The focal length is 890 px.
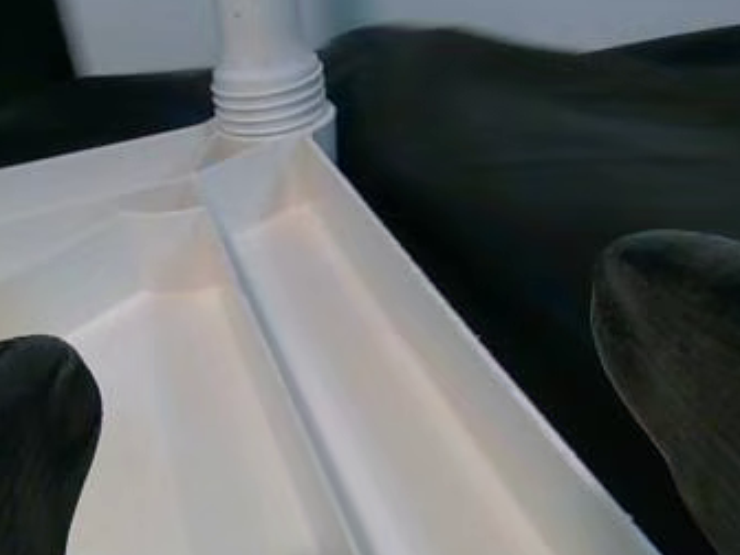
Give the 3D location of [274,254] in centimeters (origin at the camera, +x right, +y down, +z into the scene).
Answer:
(-4.2, -1.0, 38.6)

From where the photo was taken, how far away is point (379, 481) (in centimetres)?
25.7

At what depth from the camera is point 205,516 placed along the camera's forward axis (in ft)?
0.829

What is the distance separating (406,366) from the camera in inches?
12.07

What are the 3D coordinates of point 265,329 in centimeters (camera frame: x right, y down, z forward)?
(-3.9, 1.9, 32.8)

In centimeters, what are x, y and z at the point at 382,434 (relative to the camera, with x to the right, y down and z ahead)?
(0.3, 4.7, 27.6)

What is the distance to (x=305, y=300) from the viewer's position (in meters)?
0.350

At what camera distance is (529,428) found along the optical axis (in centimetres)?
24.3

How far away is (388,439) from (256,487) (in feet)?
0.137

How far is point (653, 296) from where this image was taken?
96 mm

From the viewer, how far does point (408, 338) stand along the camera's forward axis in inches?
12.35

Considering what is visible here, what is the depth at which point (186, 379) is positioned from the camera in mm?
317

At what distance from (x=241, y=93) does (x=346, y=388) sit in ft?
0.666

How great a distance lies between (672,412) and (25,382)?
0.065m

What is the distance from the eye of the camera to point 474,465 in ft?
0.852
